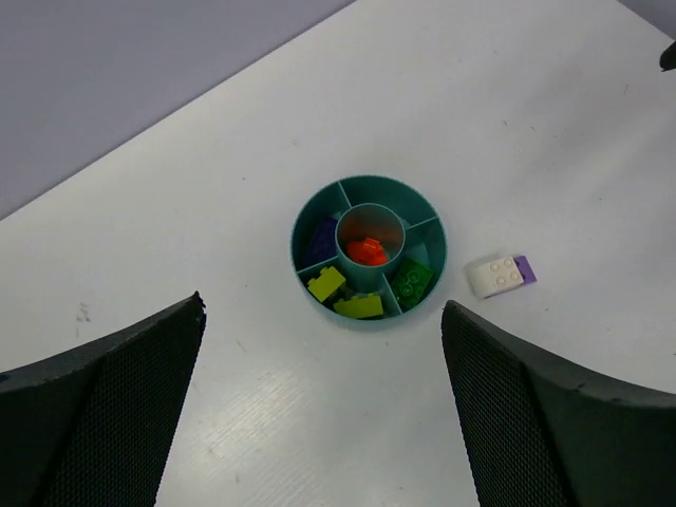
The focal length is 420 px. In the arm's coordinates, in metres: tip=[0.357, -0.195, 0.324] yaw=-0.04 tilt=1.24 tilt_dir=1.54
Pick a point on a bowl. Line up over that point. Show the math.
Bowl: at (437, 241)
Where the gripper would land: (339, 375)
Error right in the image ≈ 0.097 m
Error up in the image ≈ 0.124 m
Image right, in the arm's axes = (cos(yaw), sin(yaw)) = (cos(-0.04), sin(-0.04)) = (0.999, -0.040)
Image up, in the arm's axes = (-sin(yaw), cos(yaw)) = (0.040, 0.999)
Move = error right × image right + error up × image up = 0.097 × (0.999, -0.040) + 0.124 × (0.040, 0.999) = (0.102, 0.120) m
Target = tip + move = (0.357, -0.195) + (0.102, 0.120) = (0.459, -0.075) m
Length of the move = √(0.102² + 0.120²) = 0.157 m
Lined up before the move (within 0.02 m)? 0.157 ≥ 0.02, so no
